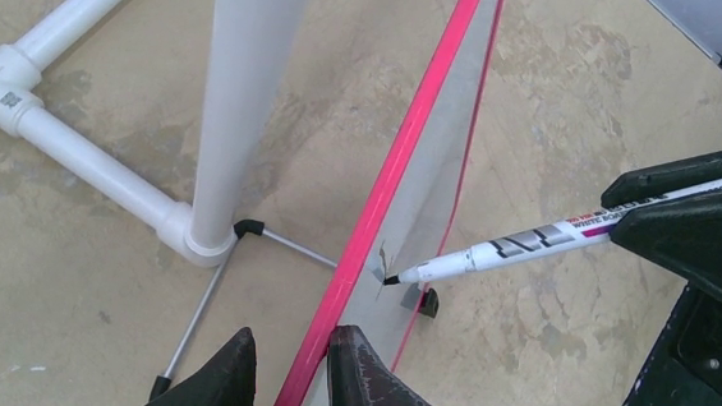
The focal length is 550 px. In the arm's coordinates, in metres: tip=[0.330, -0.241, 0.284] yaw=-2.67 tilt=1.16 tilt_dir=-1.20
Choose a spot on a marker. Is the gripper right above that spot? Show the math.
Marker: at (579, 233)
Where the gripper would land: (301, 334)
Gap right in the picture ≈ 0.088 m
Gap up in the picture ≈ 0.035 m
Picture right, in the arm's axes = (cos(yaw), sin(yaw)) = (cos(-2.67), sin(-2.67)) = (-0.891, -0.454)
Picture up, in the arm's axes = (-sin(yaw), cos(yaw)) = (0.454, -0.891)
Move = gap right * picture right + gap up * picture up = 0.088 * (-0.891, -0.454) + 0.035 * (0.454, -0.891) = (-0.063, -0.071) m
Goal = tip + move = (0.330, -0.241) + (-0.063, -0.071) = (0.267, -0.312) m
Distance to move = sqrt((-0.063)^2 + (-0.071)^2) = 0.095 m
Lined up (within 0.02 m)? 0.095 >= 0.02, so no
